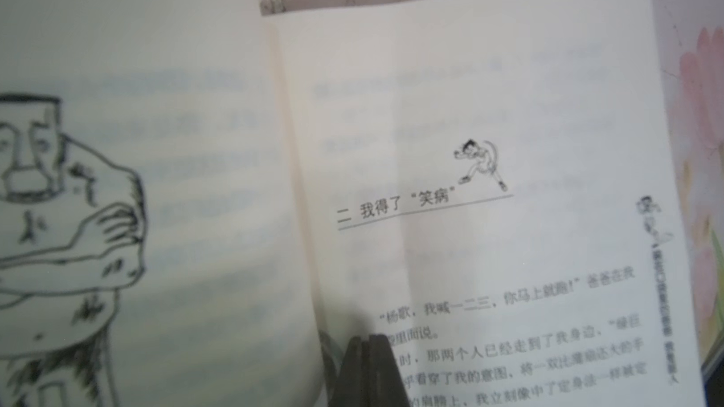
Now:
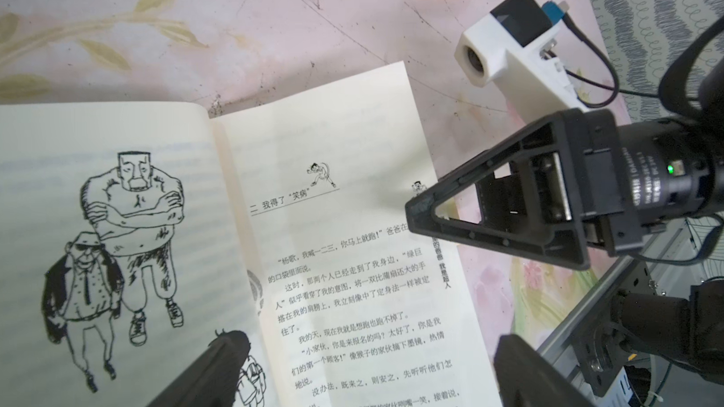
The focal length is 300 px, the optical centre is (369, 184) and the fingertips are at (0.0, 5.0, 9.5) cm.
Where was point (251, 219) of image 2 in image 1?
[336, 236]
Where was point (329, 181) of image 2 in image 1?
[496, 177]
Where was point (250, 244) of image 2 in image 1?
[329, 282]
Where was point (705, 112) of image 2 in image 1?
out of view
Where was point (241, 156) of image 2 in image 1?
[325, 105]
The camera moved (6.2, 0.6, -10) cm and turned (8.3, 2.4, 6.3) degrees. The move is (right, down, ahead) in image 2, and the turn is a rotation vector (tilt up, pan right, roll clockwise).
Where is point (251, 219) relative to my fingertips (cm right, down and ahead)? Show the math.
Same point in image 1: (336, 236)
Lens distortion: small
Corrected for the turn = (336, 236) rotated by (-8.3, -2.4, -6.3) degrees = (330, 287)
Shift in x = 330 − 251 = 79 px
Pixels from centre = 330 − 369 = -39 px
Depth = (focal length × move right − pixels from centre × move ahead) / shift = (300 × 6.2 − (-39) × (-10)) / 79 = (1860 − 390) / 79 = 1470 / 79 = 18.6 cm
Right of the camera ≈ -7.3 cm
Down from the camera ≈ 2.0 cm
Offset = (right, down, depth) − fingertips = (-7.3, 2.0, 18.6) − (0.0, 5.0, 9.5) = (-7.3, -3.0, 9.1) cm
Would the fingertips close on that exact spot? no
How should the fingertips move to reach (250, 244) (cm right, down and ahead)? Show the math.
Same point in image 1: (329, 282)
Lens distortion: small
Corrected for the turn = (329, 282) rotated by (-8.3, -2.4, -6.3) degrees = (328, 338)
Shift in y = 338 − 244 = 94 px
Pixels from centre = 338 − 184 = 154 px
Depth = (focal length × move down − pixels from centre × move ahead) / shift = (300 × 0.6 − 154 × (-10)) / 94 = (180 − (-1540)) / 94 = 1720 / 94 = 18.3 cm
Right of the camera ≈ -7.2 cm
Down from the camera ≈ 3.4 cm
Offset = (right, down, depth) − fingertips = (-7.2, 3.4, 18.3) − (0.0, 5.0, 9.5) = (-7.2, -1.6, 8.8) cm
Would the fingertips close on that exact spot? no
